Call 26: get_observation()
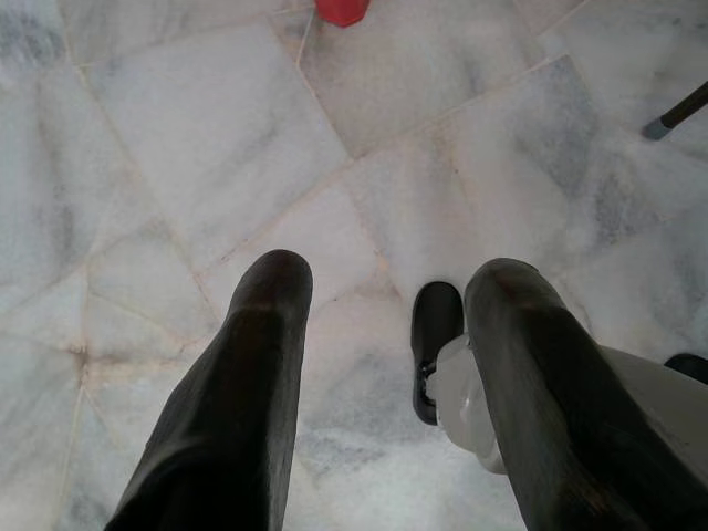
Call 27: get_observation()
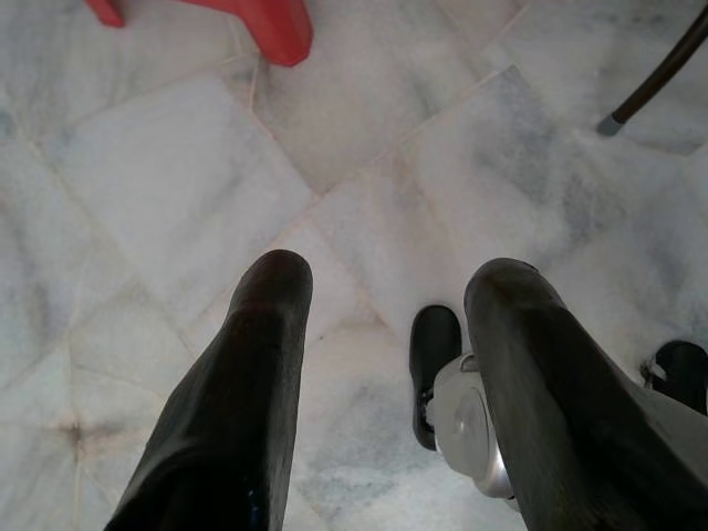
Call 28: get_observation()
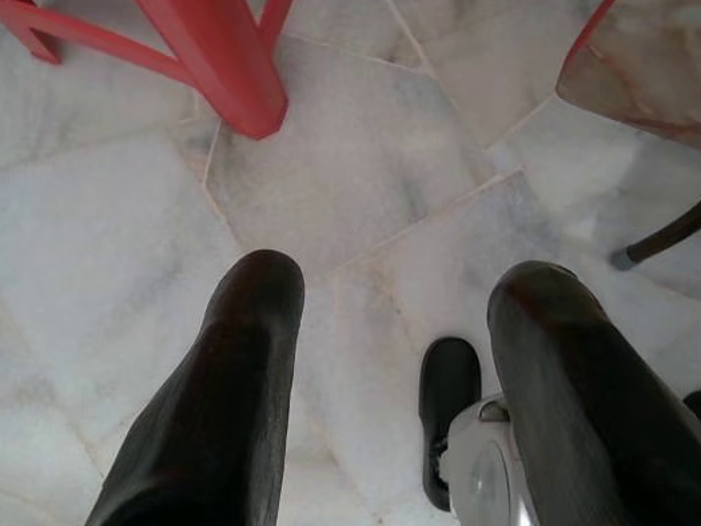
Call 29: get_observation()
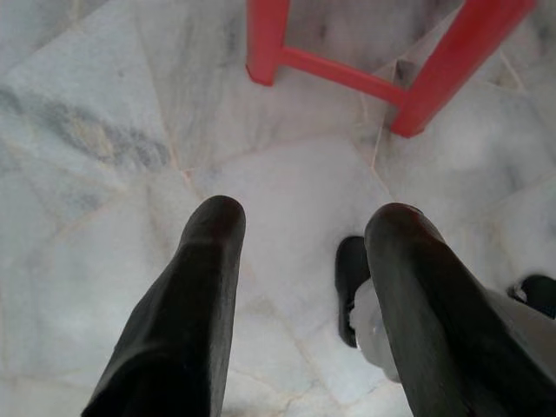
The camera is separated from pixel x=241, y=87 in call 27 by 67 centimetres.
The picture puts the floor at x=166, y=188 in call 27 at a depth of 68 centimetres.
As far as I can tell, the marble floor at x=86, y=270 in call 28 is 67 centimetres from the camera.
